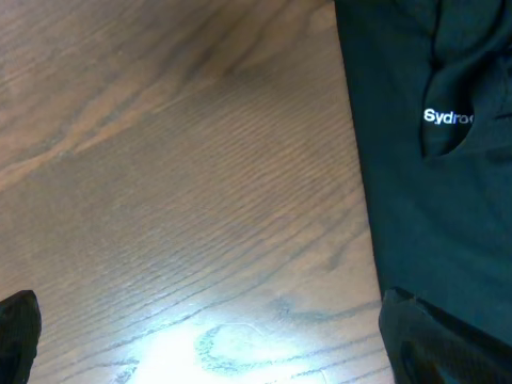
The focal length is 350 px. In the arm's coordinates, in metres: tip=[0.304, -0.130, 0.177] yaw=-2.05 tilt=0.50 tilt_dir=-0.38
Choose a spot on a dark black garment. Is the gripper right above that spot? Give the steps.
Dark black garment: at (448, 64)
Where the gripper would land: (220, 250)
Error right in the image ≈ 0.173 m
Error up in the image ≈ 0.143 m
Image right, in the arm's axes = (cos(yaw), sin(yaw)) = (cos(-2.05), sin(-2.05)) = (-0.461, -0.887)
Image up, in the arm's axes = (-sin(yaw), cos(yaw)) = (0.887, -0.461)
Move = error right · image right + error up · image up = 0.173 · (-0.461, -0.887) + 0.143 · (0.887, -0.461) = (0.047, -0.219) m
Target = tip + move = (0.304, -0.130) + (0.047, -0.219) = (0.351, -0.349) m
Distance to move = √(0.047² + (-0.219)²) = 0.224 m
Lined up (within 0.02 m)? 0.224 ≥ 0.02, so no
